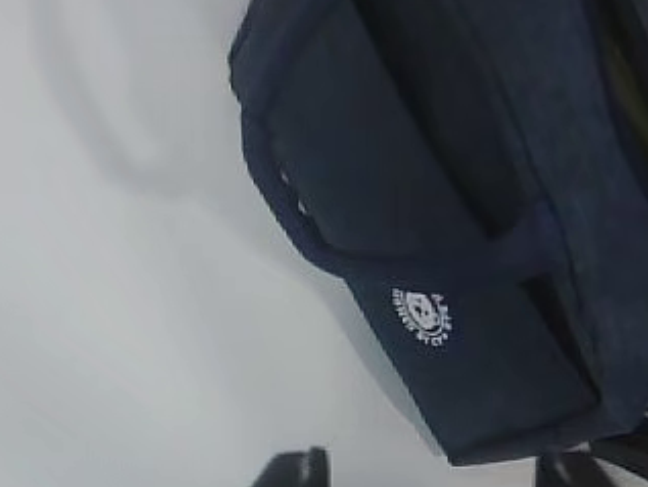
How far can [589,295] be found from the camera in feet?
1.009

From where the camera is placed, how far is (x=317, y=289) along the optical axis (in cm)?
47.2

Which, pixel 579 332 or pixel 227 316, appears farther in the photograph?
pixel 227 316

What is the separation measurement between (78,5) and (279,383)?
0.200 meters

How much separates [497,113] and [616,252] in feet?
0.191

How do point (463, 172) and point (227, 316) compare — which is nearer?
point (463, 172)

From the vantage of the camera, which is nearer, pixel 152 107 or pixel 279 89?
pixel 279 89

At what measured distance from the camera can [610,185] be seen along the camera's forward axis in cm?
30.5

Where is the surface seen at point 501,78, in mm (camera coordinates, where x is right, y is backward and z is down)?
(53, -294, -49)

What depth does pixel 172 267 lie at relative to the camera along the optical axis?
463mm

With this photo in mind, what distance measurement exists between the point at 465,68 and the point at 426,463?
220mm

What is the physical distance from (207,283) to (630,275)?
0.214 metres

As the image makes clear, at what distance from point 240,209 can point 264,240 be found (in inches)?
0.73

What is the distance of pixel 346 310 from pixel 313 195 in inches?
4.28

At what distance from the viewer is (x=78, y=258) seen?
0.457 meters

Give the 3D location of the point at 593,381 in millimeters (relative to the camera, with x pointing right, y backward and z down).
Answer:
(89, -324, 45)

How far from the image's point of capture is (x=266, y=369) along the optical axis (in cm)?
45.8

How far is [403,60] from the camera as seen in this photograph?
320 millimetres

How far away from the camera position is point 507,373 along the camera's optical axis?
35.4 centimetres

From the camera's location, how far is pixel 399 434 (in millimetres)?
461

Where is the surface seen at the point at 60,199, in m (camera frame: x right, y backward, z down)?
(-0.117, -0.463, -0.019)
